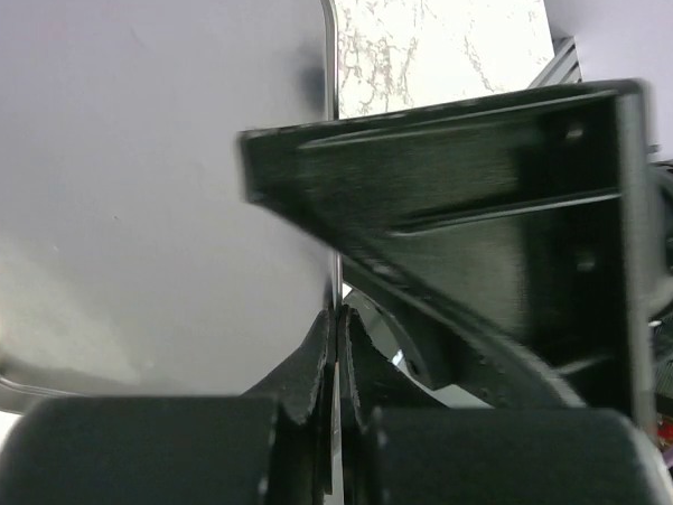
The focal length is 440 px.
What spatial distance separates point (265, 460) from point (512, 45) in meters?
0.679

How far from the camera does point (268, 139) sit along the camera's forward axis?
0.291ft

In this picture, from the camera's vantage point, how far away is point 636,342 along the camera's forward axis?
0.328 ft

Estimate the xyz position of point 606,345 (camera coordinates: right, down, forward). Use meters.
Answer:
(0.065, 0.022, 0.104)

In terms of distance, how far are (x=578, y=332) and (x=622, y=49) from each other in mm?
745

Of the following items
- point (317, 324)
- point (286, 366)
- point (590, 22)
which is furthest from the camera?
point (590, 22)

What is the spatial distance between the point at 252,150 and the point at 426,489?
0.239 ft

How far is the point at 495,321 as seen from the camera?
10.7 cm

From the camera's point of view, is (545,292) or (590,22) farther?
(590,22)

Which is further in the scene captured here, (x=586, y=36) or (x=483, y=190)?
(x=586, y=36)

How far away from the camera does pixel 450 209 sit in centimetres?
9.9

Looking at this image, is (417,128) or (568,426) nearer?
(568,426)

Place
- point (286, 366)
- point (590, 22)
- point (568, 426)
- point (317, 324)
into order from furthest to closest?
point (590, 22) > point (317, 324) > point (286, 366) > point (568, 426)

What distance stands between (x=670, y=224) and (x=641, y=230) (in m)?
0.057

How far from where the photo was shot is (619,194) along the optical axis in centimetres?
9.5

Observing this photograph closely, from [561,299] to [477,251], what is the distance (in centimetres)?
2.6

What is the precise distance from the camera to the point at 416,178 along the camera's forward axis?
0.316 feet

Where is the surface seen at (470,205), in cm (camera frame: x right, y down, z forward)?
(3.0, -1.1, 9.9)

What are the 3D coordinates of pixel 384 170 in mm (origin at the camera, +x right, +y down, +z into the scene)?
(10, -18, 95)

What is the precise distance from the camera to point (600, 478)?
0.030 m

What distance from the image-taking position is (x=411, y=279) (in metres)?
0.100

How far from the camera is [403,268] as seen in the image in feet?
0.325

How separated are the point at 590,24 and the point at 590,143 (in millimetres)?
732
